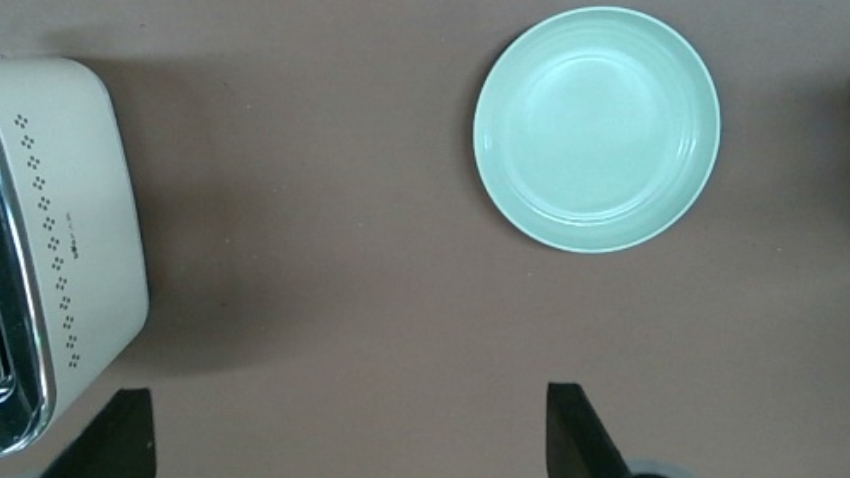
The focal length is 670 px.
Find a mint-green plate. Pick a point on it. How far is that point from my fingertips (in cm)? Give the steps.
Where the fingertips would meet: pixel (354, 400), depth ≈ 16.4 cm
Mint-green plate: pixel (598, 124), depth ≈ 55.0 cm
Ahead = object depth − fingertip depth = 55.0 − 16.4 = 38.6 cm
Right of the fingertips ≈ 17.8 cm
Down from the fingertips ≈ -8.3 cm
Total distance = √(ahead² + right² + down²) = √(38.6² + 17.8² + (-8.3)²) = 43.3 cm
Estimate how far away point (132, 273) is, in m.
0.53
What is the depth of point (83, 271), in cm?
45.1
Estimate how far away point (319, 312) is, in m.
0.58
